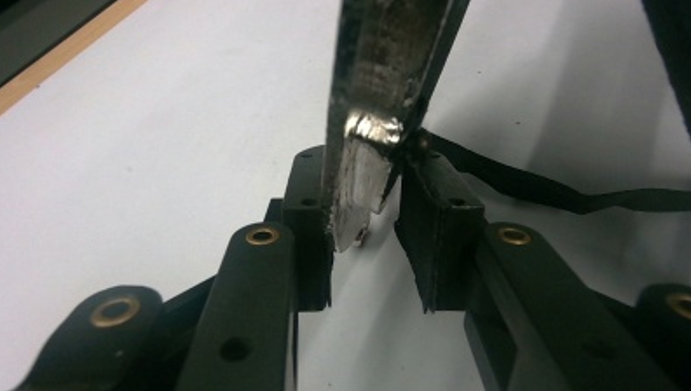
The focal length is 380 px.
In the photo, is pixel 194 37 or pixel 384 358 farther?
pixel 194 37

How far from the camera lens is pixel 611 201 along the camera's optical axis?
5.31 inches

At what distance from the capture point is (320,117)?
0.193 m

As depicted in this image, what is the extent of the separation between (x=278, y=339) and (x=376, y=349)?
78 mm

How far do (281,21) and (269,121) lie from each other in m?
0.098

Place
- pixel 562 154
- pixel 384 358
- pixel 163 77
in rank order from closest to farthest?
pixel 384 358 → pixel 562 154 → pixel 163 77

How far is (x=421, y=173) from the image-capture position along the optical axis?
0.096m

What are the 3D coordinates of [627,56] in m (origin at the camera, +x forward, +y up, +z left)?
(0.173, 0.064, -0.129)

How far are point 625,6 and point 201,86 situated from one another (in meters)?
0.238

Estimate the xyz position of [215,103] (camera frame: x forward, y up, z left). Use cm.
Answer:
(21.9, 5.3, 7.6)

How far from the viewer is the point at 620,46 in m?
0.177

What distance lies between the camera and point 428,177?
0.094 m

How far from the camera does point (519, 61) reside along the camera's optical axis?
18.6cm

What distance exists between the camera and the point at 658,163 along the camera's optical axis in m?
0.140

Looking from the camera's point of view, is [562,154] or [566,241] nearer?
[566,241]

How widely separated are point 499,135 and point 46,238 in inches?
8.72

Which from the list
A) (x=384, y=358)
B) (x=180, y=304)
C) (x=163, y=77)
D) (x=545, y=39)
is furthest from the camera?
(x=163, y=77)

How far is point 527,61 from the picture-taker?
185mm

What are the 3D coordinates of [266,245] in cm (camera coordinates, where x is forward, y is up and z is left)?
(7.5, -1.0, 1.6)

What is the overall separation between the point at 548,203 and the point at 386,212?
6.0 centimetres

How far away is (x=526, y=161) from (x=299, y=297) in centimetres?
11.2

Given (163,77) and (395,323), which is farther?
(163,77)

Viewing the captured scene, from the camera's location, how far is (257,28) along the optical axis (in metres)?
0.260
